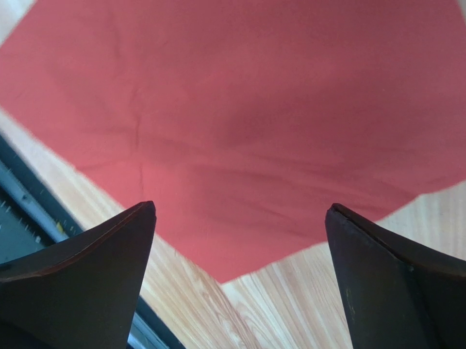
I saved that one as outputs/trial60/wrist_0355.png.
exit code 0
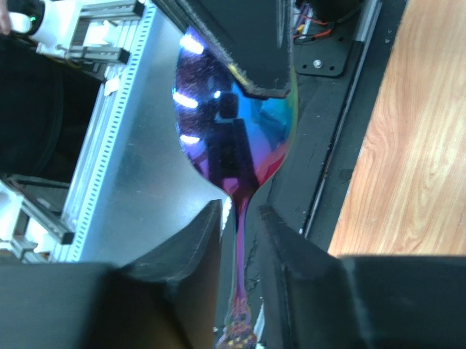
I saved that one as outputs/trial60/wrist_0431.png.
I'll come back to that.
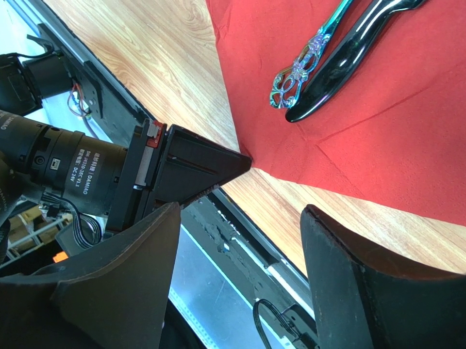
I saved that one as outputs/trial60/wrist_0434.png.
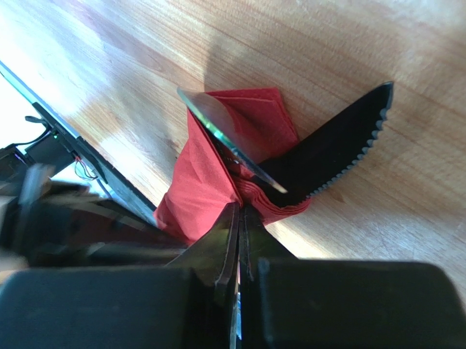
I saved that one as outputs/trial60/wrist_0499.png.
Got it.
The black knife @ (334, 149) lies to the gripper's right.
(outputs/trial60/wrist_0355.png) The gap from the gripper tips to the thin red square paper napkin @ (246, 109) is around 2.0 in.
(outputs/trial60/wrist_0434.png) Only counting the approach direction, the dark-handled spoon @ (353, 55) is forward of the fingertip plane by 2.8 in.
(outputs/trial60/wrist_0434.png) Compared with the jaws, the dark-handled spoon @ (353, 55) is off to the right.
